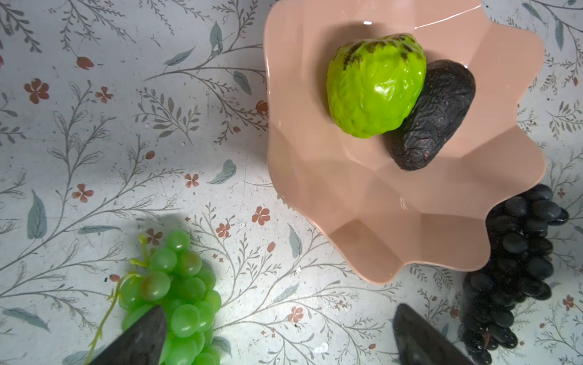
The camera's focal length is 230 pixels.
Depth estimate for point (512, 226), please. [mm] 238 mm.
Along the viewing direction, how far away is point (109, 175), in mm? 182 mm.
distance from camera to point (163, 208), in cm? 19.3 cm.
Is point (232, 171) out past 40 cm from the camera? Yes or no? No.
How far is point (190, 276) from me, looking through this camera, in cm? 17.2 cm.
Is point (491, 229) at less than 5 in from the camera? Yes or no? No.
